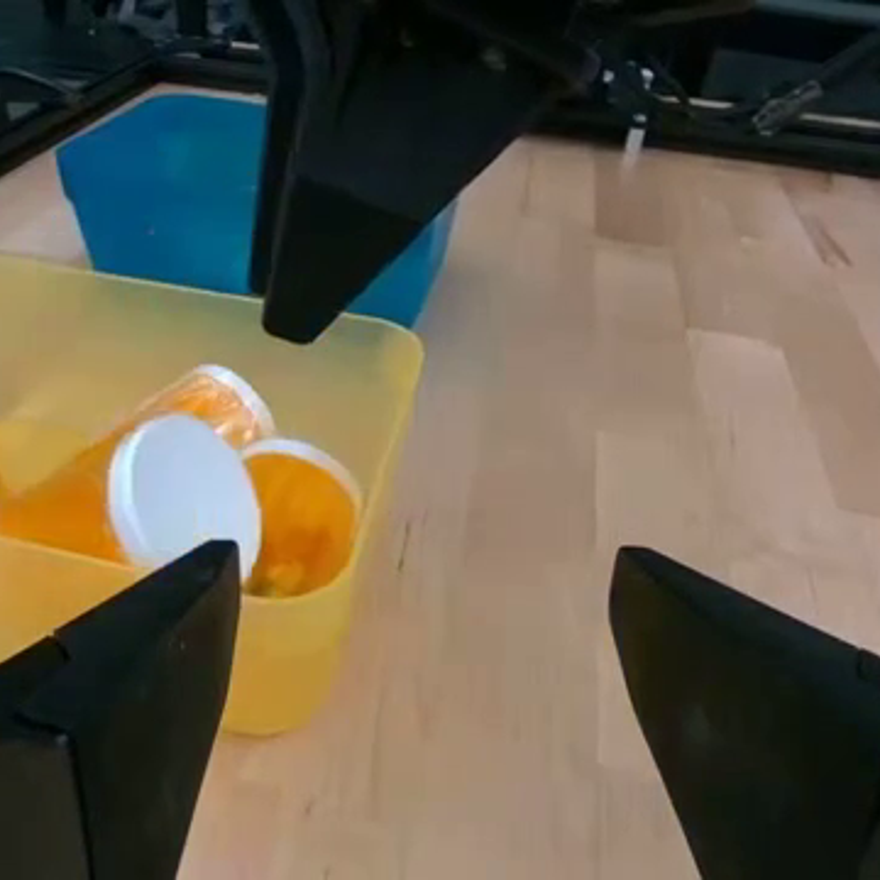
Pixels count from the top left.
To line the gripper up with the orange bottle @ 309,492, it needs to move 0.024m to the left.
The side-to-side move that centers the gripper on the blue bin @ 172,223 is 0.099m to the left.
Distance from the fingertips to the yellow bin @ 33,338: 0.247m.
In my own camera frame, to point at the blue bin @ 172,223 I have to go up.
